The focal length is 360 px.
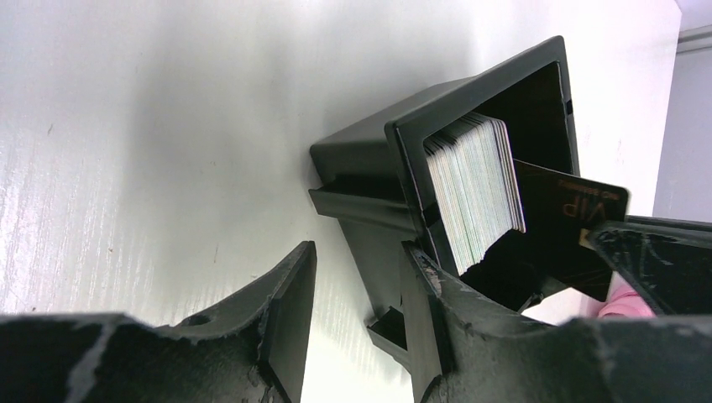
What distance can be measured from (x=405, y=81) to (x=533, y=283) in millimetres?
132

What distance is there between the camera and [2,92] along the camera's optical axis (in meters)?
0.111

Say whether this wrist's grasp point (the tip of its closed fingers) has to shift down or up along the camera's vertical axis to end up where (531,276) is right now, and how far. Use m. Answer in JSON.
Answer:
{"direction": "down", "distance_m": 0.020}

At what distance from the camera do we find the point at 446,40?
23.0 centimetres

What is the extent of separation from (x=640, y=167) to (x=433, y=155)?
1.654 ft

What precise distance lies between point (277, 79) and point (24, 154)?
95 millimetres

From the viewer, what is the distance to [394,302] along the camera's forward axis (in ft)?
0.622

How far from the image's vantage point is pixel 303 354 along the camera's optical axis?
0.112m

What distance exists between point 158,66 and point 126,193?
1.93 inches

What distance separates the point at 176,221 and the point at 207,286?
0.031m

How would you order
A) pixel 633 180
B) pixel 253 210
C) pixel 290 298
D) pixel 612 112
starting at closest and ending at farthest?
pixel 290 298 → pixel 253 210 → pixel 612 112 → pixel 633 180

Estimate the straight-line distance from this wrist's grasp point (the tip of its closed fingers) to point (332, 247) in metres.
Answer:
0.045

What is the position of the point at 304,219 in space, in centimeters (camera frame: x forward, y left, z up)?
(18.0, 2.9, -0.8)

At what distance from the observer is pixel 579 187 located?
150 millimetres

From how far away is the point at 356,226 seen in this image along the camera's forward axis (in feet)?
0.584

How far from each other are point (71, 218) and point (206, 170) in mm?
48

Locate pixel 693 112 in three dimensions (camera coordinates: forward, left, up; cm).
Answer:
(57.0, -52.8, 14.2)

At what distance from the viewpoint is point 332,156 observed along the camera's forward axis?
0.157 metres

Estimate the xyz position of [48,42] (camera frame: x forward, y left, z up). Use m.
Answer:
(0.116, 0.101, 0.052)

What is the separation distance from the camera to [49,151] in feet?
0.390

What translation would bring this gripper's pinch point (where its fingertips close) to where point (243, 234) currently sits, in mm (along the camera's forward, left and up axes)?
(13, 51, 4)

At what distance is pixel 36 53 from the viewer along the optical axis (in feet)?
0.376

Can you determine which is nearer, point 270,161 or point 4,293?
point 4,293

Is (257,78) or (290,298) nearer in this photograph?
(290,298)

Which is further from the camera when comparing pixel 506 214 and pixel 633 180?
pixel 633 180

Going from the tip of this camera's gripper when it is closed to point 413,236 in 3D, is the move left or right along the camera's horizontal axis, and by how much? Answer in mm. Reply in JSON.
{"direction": "right", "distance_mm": 20}

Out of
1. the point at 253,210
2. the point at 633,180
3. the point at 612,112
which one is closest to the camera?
the point at 253,210
